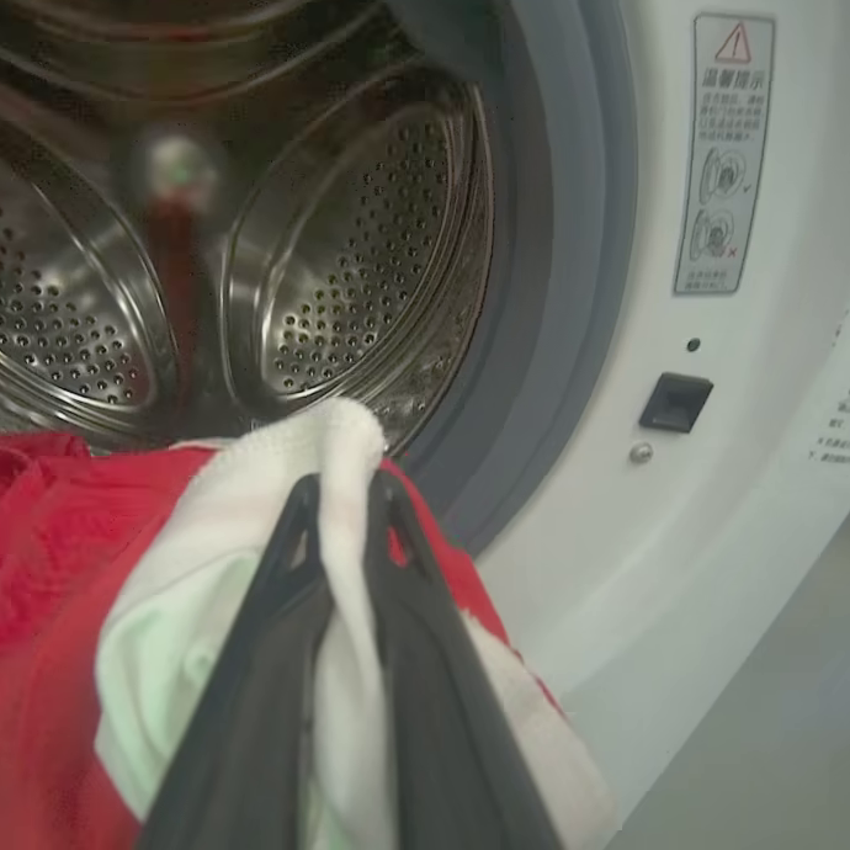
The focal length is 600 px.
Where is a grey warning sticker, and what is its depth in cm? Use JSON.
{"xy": [732, 75], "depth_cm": 14.9}
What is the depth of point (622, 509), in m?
0.222
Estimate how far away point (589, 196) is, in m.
0.161
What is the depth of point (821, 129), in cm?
15.4
